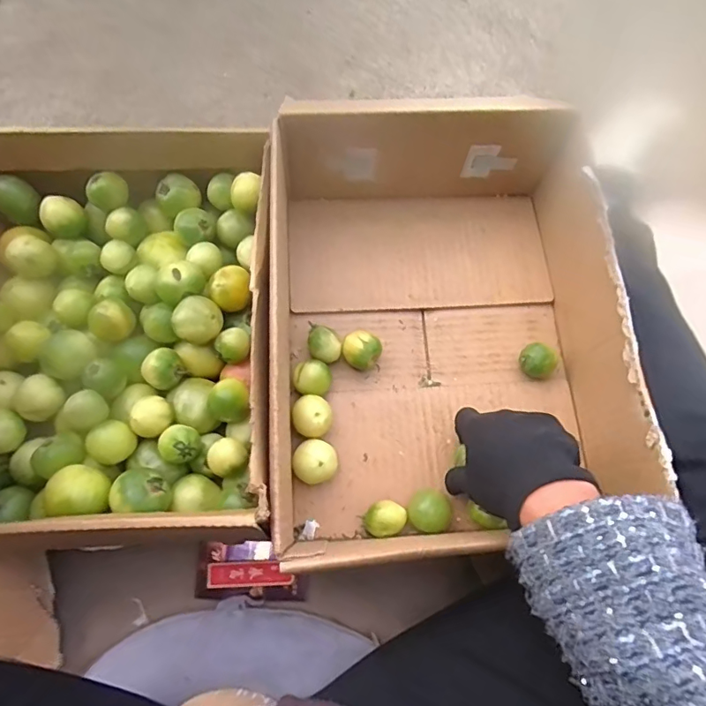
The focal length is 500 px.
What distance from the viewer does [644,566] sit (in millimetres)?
256

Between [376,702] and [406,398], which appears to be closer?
[376,702]

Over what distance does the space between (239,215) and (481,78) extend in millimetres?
463

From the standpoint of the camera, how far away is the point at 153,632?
427mm

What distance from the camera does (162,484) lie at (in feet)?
1.24

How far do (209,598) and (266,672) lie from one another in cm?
8.7

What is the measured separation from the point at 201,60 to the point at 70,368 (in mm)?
504

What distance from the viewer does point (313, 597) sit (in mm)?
476

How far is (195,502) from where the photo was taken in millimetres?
386

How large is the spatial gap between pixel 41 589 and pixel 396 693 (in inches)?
12.15

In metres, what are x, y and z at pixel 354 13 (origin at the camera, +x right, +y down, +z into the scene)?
(0.002, -0.500, 0.741)

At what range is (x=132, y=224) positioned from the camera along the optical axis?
46.6 cm

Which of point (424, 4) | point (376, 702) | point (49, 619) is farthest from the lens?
point (424, 4)

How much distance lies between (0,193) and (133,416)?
0.25 meters

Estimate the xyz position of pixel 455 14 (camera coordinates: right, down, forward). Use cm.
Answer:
(15.2, -50.0, 74.3)

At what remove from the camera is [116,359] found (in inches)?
16.48

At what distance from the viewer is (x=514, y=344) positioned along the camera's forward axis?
490mm

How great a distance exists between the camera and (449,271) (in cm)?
50.5

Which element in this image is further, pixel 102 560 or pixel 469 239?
pixel 469 239

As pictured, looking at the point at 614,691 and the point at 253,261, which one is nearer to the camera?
the point at 614,691

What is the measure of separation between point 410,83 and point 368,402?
1.600 ft

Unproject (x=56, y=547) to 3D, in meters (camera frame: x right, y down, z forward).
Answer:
(-0.253, 0.166, 0.430)

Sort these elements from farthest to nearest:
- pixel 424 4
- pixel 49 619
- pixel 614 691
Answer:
pixel 424 4, pixel 49 619, pixel 614 691
